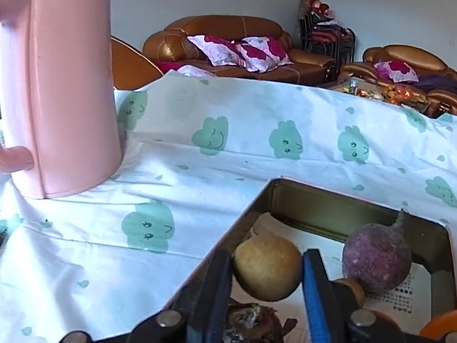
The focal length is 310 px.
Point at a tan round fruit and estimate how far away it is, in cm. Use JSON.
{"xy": [269, 268], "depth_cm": 10.8}
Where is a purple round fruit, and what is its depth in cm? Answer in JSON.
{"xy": [376, 258], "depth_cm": 19.1}
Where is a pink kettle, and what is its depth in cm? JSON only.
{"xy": [60, 86], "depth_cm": 23.0}
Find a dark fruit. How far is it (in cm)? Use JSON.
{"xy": [255, 335], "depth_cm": 15.0}
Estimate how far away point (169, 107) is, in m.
0.392
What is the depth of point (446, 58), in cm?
353.9
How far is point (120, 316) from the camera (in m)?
0.166
